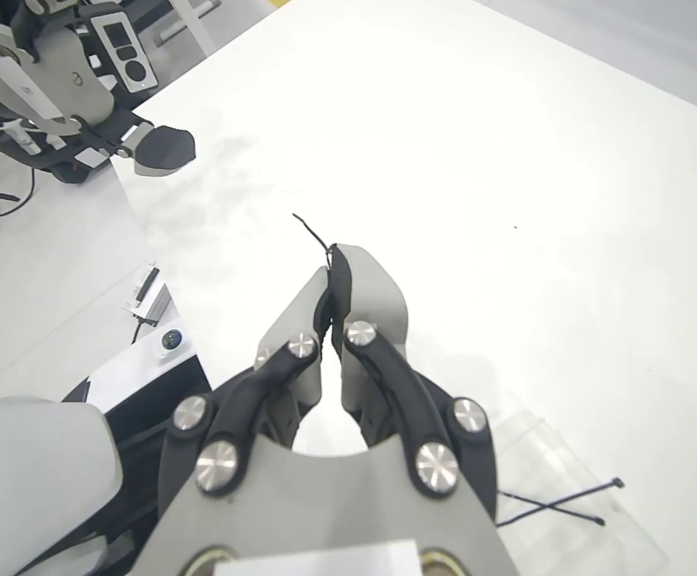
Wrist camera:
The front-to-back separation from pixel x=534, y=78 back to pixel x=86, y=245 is 86 cm.
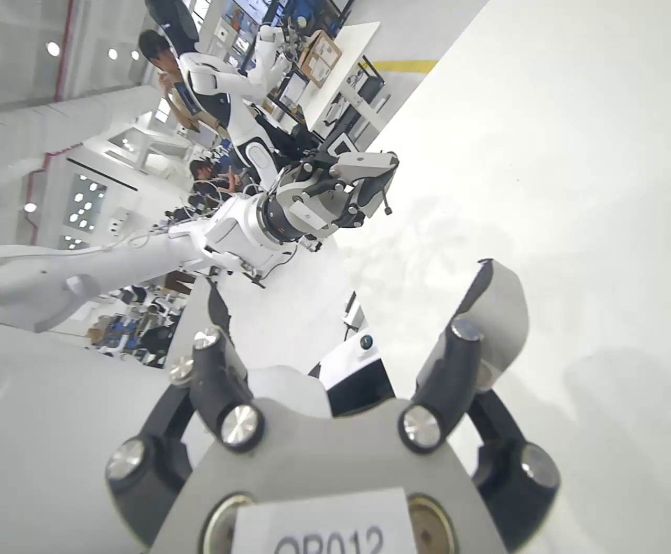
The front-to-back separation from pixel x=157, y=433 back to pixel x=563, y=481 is 10 cm.
